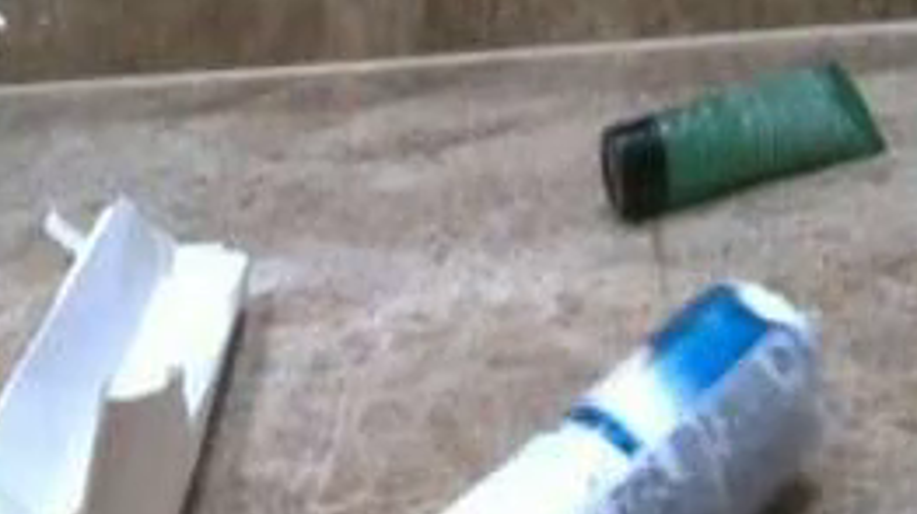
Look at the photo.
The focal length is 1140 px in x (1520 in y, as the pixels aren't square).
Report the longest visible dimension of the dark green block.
Somewhere around 0.10 meters.
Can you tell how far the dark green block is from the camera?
0.40 meters or so.
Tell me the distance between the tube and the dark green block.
The distance is about 0.20 meters.
